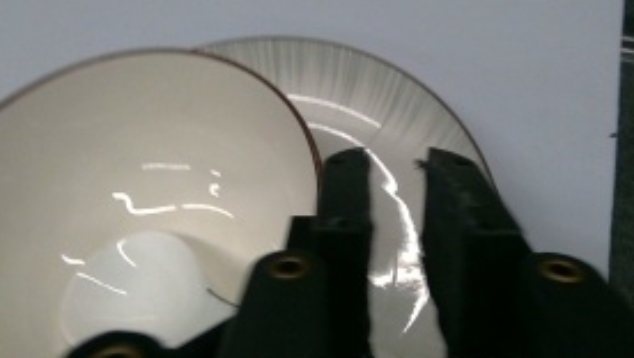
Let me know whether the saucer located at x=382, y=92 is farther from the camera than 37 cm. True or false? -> False
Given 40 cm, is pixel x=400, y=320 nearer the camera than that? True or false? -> True
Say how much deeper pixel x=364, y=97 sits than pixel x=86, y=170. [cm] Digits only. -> 4.1
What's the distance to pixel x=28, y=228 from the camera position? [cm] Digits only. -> 16.1
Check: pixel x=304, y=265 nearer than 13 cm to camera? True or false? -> True
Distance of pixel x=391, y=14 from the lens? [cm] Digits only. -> 26.2
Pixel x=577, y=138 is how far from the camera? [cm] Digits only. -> 21.0
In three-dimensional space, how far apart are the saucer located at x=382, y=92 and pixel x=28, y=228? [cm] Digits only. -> 13.5
